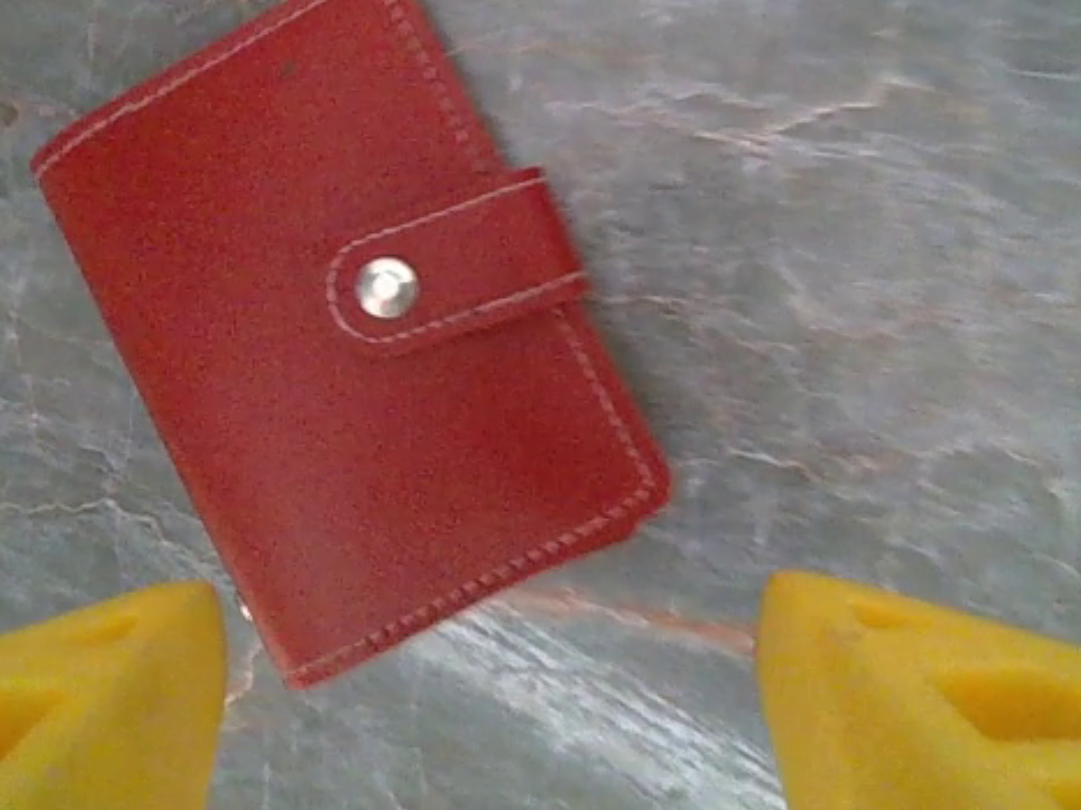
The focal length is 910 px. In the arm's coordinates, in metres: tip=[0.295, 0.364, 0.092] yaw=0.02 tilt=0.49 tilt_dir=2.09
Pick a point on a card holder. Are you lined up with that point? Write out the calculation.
Card holder: at (353, 308)
Going straight down, the gripper lands at: (567, 485)
Error right in the picture: about -0.033 m
Error up in the picture: about 0.028 m
Picture right, in the arm's axes = (cos(yaw), sin(yaw)) = (cos(0.02), sin(0.02)) = (1.000, 0.020)
Picture up, in the arm's axes = (-sin(yaw), cos(yaw)) = (-0.020, 1.000)
Move = error right * picture right + error up * picture up = -0.033 * (1.000, 0.020) + 0.028 * (-0.020, 1.000) = (-0.034, 0.027) m
Target = tip + move = (0.295, 0.364) + (-0.034, 0.027) = (0.261, 0.391) m
Distance to move = sqrt((-0.034)^2 + 0.027^2) = 0.043 m
Lined up (within 0.02 m)? 0.043 >= 0.02, so no
